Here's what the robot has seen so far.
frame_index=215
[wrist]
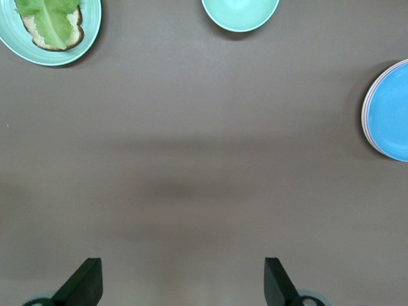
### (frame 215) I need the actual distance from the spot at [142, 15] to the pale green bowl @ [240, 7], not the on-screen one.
180 mm

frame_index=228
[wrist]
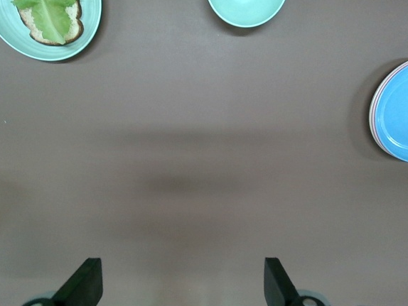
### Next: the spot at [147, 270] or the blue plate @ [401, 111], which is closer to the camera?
the blue plate @ [401, 111]

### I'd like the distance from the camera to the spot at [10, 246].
606 mm

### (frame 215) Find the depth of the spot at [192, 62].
532 mm

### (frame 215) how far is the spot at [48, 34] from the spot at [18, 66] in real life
109 mm

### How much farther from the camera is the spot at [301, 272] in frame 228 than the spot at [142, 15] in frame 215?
131 mm

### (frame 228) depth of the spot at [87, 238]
606 mm

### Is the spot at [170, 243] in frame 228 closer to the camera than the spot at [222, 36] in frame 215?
no

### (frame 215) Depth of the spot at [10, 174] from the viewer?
573 mm

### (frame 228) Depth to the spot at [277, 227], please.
609 mm

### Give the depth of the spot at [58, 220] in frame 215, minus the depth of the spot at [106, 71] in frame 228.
85 mm

